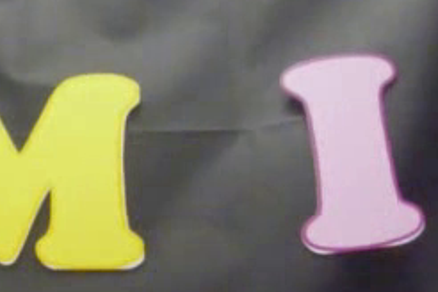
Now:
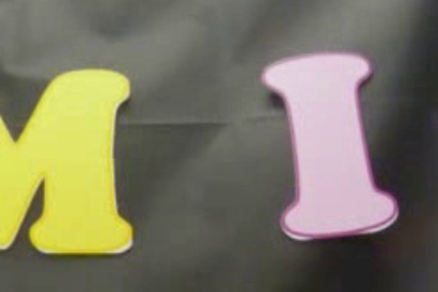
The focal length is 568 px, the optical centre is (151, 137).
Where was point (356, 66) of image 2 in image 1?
[380, 69]
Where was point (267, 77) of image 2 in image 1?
[286, 81]
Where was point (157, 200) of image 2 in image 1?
[170, 211]
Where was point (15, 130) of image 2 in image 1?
[18, 139]
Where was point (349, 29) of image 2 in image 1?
[370, 30]
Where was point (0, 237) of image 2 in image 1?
[5, 252]
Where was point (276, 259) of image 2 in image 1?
[297, 272]
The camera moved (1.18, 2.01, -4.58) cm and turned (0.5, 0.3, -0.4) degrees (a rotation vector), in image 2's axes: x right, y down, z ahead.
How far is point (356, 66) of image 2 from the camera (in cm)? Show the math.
Match in image 1: (380, 69)
Lens distortion: too large to triangulate
Depth ≈ 80.2 cm
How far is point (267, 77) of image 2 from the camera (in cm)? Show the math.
Match in image 1: (286, 81)
Lens distortion: too large to triangulate
Depth ≈ 83.0 cm
